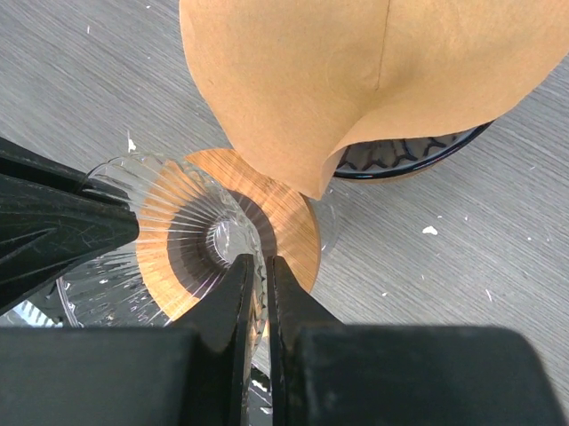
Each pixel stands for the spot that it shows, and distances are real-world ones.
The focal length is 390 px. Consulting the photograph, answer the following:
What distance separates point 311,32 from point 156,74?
286mm

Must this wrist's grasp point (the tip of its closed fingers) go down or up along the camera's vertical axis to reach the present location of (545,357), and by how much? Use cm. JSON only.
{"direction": "down", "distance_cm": 8.9}

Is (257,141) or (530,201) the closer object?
(257,141)

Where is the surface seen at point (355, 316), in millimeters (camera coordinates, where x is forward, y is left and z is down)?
(328, -60, 88)

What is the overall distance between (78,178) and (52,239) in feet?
0.09

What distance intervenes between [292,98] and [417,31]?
36 mm

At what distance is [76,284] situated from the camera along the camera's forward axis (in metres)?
0.17

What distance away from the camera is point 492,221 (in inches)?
11.55

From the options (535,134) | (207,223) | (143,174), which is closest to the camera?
(143,174)

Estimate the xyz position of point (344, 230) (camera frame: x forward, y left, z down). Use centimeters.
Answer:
(32.3, -4.9, 1.4)

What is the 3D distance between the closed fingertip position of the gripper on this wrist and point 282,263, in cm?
1.7

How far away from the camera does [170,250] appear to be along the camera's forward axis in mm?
189

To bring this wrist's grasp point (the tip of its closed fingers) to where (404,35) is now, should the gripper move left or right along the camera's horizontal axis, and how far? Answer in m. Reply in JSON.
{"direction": "right", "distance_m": 0.039}

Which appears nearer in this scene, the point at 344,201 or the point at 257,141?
the point at 257,141

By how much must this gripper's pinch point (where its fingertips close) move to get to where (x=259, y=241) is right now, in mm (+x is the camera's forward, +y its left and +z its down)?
(23, 2, -7)

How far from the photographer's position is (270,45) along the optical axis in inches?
4.37

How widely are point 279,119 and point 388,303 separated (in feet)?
0.81

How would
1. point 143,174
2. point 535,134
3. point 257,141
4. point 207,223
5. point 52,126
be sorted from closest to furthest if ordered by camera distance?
point 257,141, point 143,174, point 207,223, point 535,134, point 52,126

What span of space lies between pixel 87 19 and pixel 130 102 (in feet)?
0.31

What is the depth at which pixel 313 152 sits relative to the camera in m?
0.11

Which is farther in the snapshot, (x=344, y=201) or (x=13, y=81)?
(x=13, y=81)

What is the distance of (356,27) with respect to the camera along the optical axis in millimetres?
101

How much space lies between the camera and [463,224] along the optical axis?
299 millimetres

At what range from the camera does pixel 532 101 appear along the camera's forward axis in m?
0.28

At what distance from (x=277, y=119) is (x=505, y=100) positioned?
0.188ft

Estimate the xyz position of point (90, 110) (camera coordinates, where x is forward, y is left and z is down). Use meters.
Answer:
(0.374, 0.194, -0.102)

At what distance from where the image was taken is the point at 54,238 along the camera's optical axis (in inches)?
5.36
